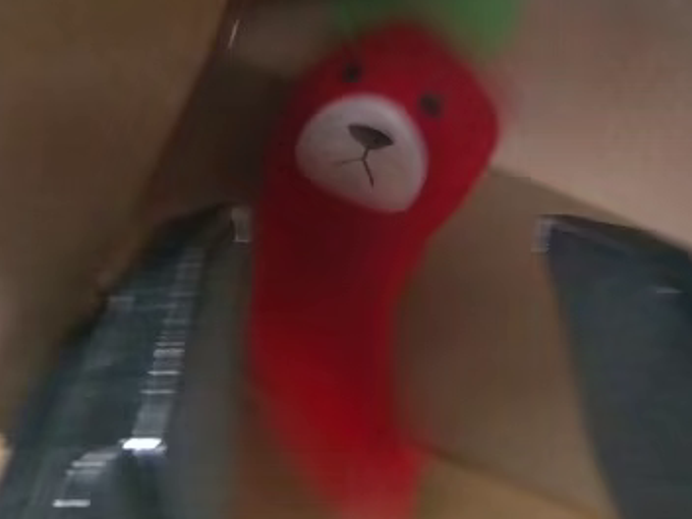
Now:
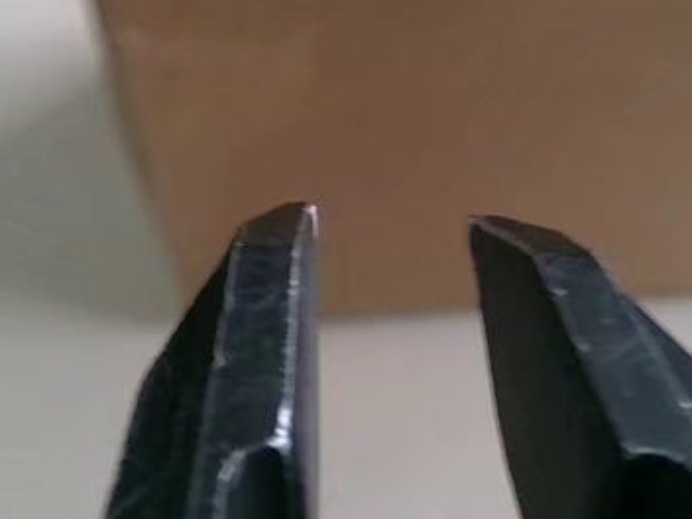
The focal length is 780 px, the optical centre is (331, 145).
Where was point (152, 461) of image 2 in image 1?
on the gripper
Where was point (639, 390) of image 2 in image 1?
on the gripper
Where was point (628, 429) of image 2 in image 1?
on the gripper
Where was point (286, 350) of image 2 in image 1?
on the gripper
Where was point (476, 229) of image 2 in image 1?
on the gripper
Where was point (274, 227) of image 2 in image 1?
on the gripper
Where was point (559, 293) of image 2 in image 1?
on the gripper
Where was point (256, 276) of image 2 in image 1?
on the gripper
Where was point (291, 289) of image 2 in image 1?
on the gripper
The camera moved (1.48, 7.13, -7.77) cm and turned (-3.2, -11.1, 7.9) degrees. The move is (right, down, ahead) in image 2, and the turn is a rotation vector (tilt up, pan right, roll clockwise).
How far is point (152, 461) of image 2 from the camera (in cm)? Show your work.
Same point in image 1: it moves with the camera, so can't triangulate
Depth ≈ 6.0 cm
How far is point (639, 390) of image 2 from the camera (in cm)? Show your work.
Same point in image 1: it moves with the camera, so can't triangulate
Depth ≈ 6.4 cm
